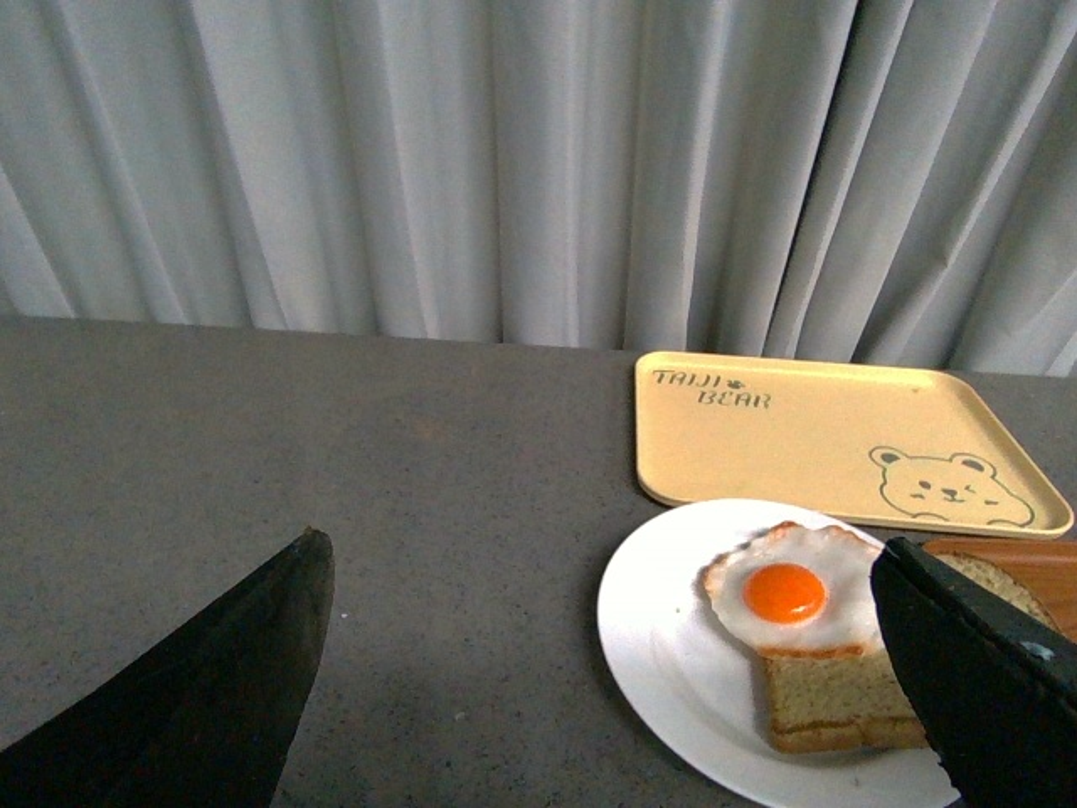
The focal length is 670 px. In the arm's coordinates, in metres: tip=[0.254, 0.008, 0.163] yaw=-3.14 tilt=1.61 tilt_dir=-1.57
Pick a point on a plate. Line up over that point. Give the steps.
Plate: pixel (665, 648)
Where the gripper would land: below the picture
Error right in the picture: about 0.070 m
Error up in the picture: about 0.191 m
Picture right, in the arm's axes = (cos(yaw), sin(yaw)) = (cos(-3.14), sin(-3.14)) = (-1.000, -0.002)
Picture up, in the arm's axes = (-sin(yaw), cos(yaw)) = (0.002, -1.000)
Move = error right * picture right + error up * picture up = 0.070 * (-1.000, -0.002) + 0.191 * (0.002, -1.000) = (-0.070, -0.191) m
New position = tip + move = (0.254, 0.008) + (-0.070, -0.191) = (0.184, -0.183) m
Distance to move = sqrt((-0.070)^2 + (-0.191)^2) = 0.203 m
Lined up already (within 0.02 m)? 0.203 >= 0.02, so no
